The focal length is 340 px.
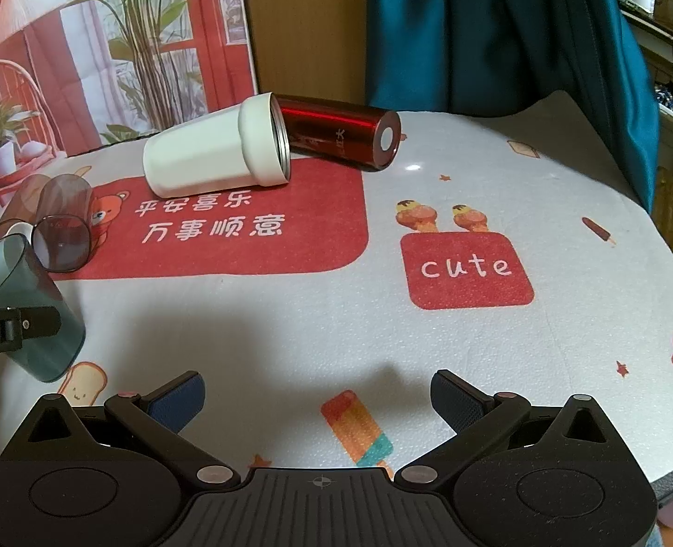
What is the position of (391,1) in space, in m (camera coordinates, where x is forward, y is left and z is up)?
(0.346, -0.077, 0.356)

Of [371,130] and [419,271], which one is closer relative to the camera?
[419,271]

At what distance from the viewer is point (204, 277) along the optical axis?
0.247 metres

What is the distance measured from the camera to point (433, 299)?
0.733 ft

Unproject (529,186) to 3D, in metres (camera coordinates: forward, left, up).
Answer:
(0.321, -0.205, 0.094)

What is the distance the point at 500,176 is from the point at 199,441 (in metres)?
0.360

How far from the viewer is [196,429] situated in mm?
166

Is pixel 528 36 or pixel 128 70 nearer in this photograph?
pixel 528 36

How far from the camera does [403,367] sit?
0.191 metres

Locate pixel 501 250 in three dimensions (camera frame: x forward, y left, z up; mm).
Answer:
(253, -131, 19)

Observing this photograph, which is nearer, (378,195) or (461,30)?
(378,195)

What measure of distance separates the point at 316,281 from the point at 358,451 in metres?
0.119

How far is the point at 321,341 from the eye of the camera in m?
0.205

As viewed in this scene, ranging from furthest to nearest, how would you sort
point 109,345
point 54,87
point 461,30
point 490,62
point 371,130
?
point 54,87 → point 490,62 → point 461,30 → point 371,130 → point 109,345

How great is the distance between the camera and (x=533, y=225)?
0.275 metres

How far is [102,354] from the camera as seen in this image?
7.82 inches

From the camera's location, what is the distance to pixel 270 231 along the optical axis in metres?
0.282

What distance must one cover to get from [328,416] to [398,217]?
6.95 inches

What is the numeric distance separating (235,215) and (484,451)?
0.283 m

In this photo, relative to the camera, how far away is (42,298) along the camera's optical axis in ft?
0.524

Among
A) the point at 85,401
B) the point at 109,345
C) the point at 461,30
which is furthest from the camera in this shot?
the point at 461,30

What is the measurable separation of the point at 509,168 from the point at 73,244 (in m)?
0.454

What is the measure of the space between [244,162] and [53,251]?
0.644ft
